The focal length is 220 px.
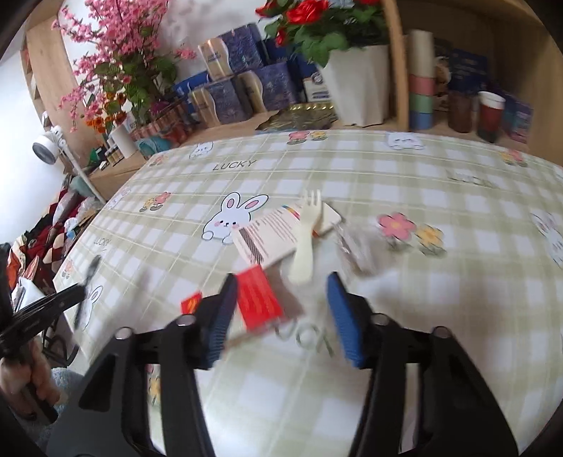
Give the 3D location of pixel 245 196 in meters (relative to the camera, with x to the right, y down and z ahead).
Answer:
(-0.053, -0.047, 0.316)

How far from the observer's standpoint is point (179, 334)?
66mm

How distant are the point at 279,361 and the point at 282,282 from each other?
76 millimetres

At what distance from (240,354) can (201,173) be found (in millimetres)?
354

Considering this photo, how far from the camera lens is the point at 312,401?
0.411 ft

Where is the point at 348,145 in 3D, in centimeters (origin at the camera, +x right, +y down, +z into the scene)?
(11.4, -14.2, 34.5)

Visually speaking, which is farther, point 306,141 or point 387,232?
point 306,141

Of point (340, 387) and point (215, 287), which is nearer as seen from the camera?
point (340, 387)

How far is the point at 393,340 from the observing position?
63 millimetres

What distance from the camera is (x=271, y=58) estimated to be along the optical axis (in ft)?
1.821

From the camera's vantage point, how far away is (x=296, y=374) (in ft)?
0.472

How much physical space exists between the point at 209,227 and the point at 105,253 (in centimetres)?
26.0

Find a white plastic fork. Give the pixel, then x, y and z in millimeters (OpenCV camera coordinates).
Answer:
[306,238], at (25, 10, 216)

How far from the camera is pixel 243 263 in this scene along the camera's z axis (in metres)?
0.233

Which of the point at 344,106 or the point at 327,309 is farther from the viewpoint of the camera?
the point at 344,106

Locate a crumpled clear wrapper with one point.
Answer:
[354,246]

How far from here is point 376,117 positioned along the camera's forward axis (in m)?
0.415

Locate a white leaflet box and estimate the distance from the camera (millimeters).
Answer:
(272,233), 231 millimeters

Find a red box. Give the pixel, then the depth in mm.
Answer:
(260, 299), 172 mm

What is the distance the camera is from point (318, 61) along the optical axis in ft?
0.941

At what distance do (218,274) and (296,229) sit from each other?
0.098 m
